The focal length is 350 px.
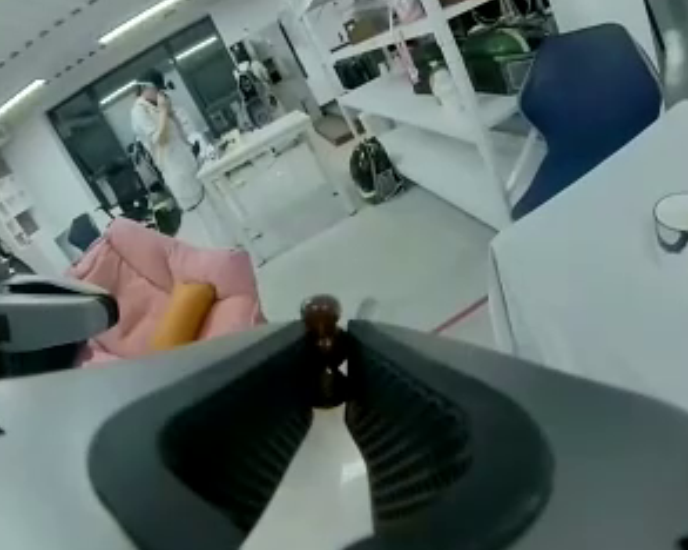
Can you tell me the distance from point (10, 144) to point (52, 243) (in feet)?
5.575

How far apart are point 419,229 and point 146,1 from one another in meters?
4.698

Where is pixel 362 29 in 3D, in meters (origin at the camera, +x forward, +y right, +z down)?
(1.624, 0.109, -1.323)

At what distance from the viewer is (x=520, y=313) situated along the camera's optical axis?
2.131 feet

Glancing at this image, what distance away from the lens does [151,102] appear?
2.169 meters

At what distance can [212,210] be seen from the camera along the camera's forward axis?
266.6cm

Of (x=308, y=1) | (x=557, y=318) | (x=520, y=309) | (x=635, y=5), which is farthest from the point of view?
(x=308, y=1)

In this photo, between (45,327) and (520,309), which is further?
(520,309)

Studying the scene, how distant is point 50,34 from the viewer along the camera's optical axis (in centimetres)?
302.1

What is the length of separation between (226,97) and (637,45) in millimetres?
5008

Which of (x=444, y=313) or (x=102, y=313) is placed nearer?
(x=102, y=313)

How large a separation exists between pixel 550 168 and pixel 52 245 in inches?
260.31

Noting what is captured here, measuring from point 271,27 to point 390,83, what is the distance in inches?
121.38

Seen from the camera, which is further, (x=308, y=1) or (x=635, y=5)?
(x=308, y=1)

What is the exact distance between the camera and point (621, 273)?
0.460 m

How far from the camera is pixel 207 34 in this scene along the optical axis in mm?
4076

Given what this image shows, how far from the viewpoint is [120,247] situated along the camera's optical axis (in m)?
1.456

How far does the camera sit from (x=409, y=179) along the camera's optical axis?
7.841ft

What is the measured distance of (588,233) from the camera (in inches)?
21.18

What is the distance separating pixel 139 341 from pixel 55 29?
4592mm

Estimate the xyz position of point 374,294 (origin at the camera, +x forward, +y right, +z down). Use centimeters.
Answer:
(178.8, 14.8, 10.0)

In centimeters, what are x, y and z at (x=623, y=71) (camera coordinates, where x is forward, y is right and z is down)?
(75.4, 82.6, -52.4)

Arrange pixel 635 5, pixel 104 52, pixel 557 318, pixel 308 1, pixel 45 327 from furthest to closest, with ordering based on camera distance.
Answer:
pixel 104 52, pixel 308 1, pixel 635 5, pixel 557 318, pixel 45 327
